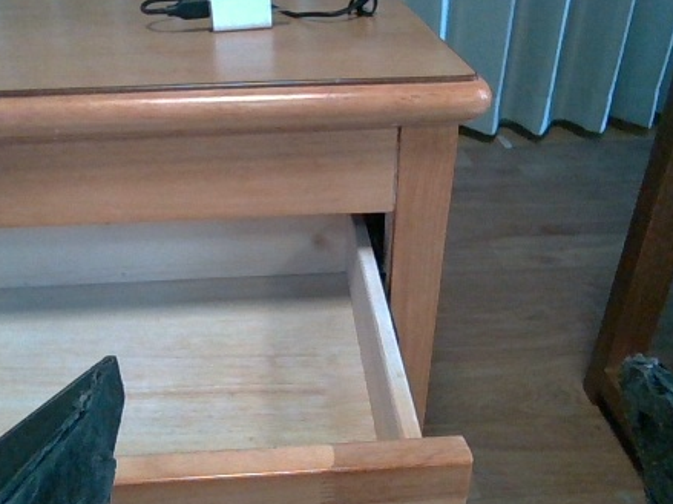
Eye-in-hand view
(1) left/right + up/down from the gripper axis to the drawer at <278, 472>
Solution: The gripper should go 2.1 centimeters left and 12.7 centimeters down.
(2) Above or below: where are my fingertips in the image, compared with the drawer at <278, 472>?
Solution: In the image, the fingertips are above the drawer at <278, 472>.
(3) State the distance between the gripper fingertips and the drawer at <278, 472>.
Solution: I'd put it at 15.2 centimeters.
